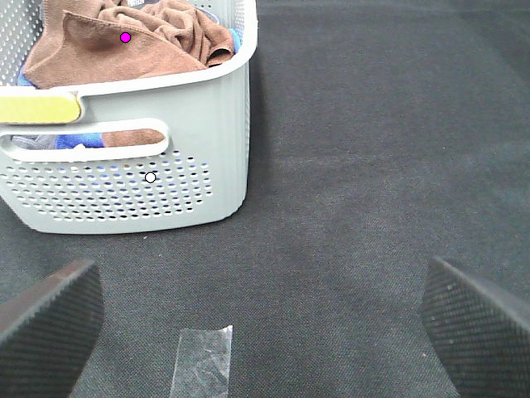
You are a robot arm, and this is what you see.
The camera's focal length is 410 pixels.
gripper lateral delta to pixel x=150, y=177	9.1 cm to the left
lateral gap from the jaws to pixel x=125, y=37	14.7 cm to the left
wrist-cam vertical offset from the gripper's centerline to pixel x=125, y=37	5.9 cm up
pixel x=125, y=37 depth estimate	45.6 cm
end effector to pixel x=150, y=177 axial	22.0 cm
